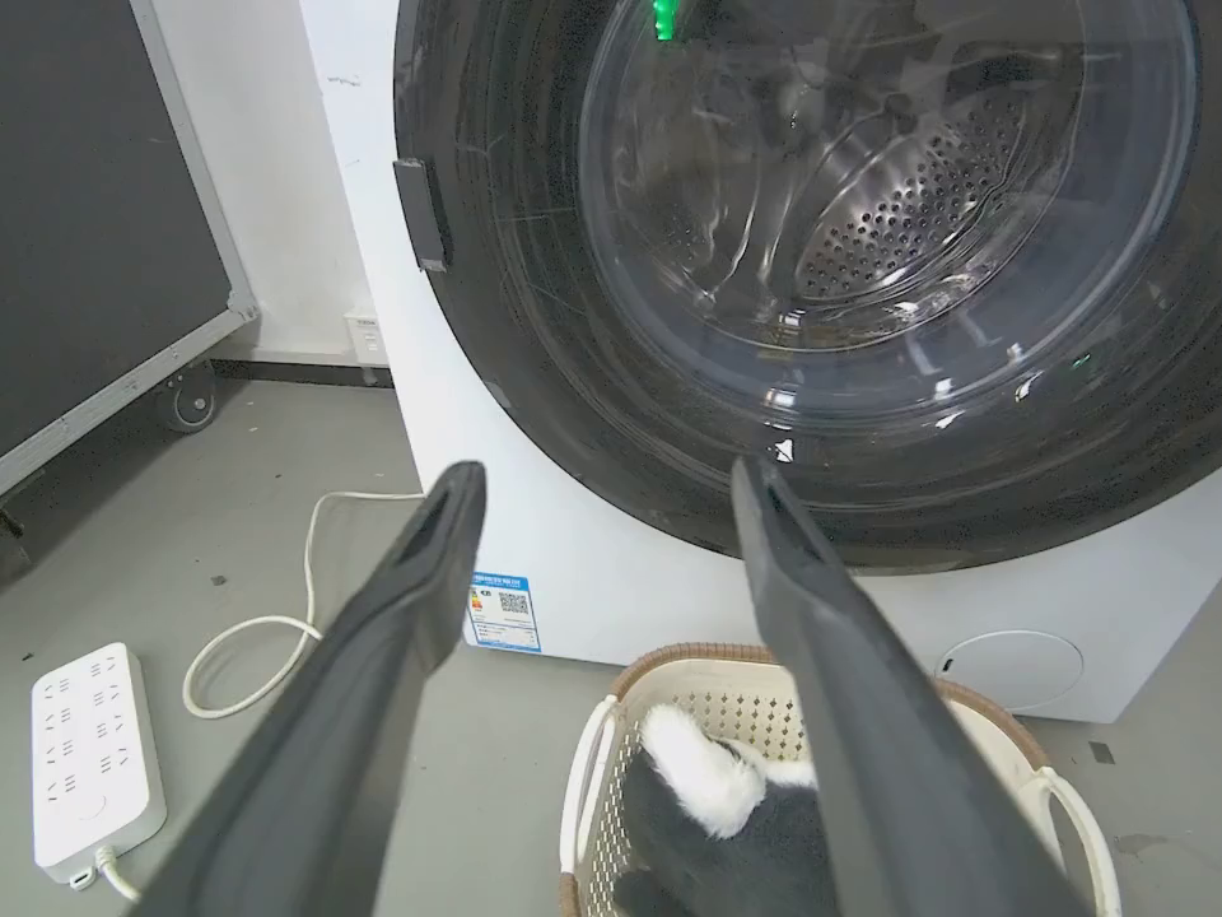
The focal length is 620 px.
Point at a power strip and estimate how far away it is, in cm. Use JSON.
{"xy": [96, 774], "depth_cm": 54.1}
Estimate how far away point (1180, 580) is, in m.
0.428
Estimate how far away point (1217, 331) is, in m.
0.297
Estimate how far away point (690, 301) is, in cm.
41.5
